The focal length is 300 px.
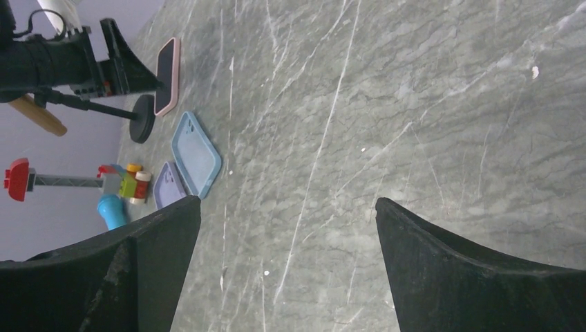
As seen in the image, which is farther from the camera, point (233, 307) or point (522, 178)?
point (233, 307)

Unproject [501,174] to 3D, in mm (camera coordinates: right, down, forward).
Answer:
(132, 6, 193)

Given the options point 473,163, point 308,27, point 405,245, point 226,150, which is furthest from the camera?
point 226,150

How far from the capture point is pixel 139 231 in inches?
3.72

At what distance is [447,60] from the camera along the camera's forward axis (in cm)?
22.8

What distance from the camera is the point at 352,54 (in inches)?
11.47

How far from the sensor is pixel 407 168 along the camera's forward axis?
0.236 meters

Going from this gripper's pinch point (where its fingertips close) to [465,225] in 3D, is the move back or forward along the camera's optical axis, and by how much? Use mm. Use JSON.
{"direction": "forward", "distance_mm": 53}

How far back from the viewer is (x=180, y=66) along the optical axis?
0.575 meters

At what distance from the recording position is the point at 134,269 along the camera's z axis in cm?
9.0

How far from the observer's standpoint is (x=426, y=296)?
0.290 ft

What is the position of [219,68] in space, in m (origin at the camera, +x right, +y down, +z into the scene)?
(-0.124, -0.151, 0.467)

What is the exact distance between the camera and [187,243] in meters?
0.131

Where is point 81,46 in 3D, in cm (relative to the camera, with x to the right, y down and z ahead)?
(-29.0, -15.8, 39.7)

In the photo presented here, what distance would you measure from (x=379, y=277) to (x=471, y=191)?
3.76 inches

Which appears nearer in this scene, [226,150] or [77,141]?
[226,150]

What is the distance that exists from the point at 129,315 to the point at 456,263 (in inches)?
3.61

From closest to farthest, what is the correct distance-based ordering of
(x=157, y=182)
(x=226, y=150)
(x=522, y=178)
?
(x=522, y=178) → (x=226, y=150) → (x=157, y=182)

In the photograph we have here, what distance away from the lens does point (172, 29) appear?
0.636 metres

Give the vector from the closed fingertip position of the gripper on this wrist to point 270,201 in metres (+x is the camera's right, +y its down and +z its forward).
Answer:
(-0.026, 0.023, 0.190)

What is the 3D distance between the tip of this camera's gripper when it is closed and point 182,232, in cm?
5.0

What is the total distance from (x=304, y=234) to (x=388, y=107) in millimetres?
144

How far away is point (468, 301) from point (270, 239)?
277 mm

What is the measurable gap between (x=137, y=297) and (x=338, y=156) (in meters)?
0.218

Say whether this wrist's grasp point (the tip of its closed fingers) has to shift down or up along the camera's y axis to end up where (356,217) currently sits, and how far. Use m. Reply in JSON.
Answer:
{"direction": "down", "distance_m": 0.027}

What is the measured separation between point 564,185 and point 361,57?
186 millimetres

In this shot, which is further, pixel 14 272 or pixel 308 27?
pixel 308 27
